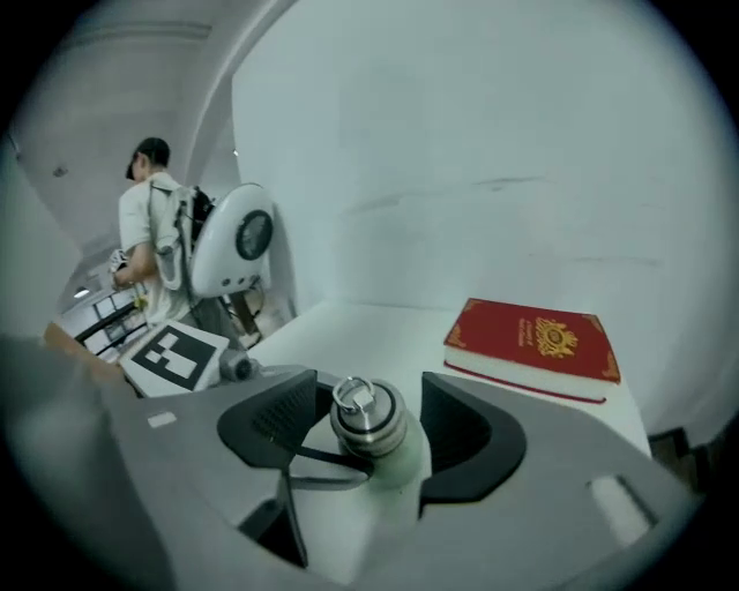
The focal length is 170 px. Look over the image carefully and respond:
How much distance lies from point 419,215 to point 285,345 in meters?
0.459

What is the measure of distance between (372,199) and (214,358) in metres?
0.423

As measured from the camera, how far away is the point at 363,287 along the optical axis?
0.527 m

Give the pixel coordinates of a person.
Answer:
(151, 231)

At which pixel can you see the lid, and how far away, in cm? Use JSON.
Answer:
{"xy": [368, 418], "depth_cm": 10.3}

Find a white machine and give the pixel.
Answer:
[237, 247]

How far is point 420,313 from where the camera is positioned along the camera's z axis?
0.433 m

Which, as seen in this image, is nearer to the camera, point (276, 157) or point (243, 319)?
point (276, 157)

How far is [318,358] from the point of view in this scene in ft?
1.170

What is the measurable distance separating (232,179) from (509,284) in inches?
194.38

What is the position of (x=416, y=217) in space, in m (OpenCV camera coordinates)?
(0.103, -0.160, 0.364)

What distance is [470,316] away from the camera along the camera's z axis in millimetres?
293

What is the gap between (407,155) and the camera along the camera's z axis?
1.027 feet

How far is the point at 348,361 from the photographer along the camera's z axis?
1.083 feet

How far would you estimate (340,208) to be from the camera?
45.4 cm

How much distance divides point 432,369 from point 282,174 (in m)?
0.725

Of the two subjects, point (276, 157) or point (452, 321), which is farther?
point (276, 157)

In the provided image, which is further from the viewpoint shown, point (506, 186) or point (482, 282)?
point (482, 282)

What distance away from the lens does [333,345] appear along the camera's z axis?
388mm

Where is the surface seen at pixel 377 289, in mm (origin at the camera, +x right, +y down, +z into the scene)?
(20, -1, 500)
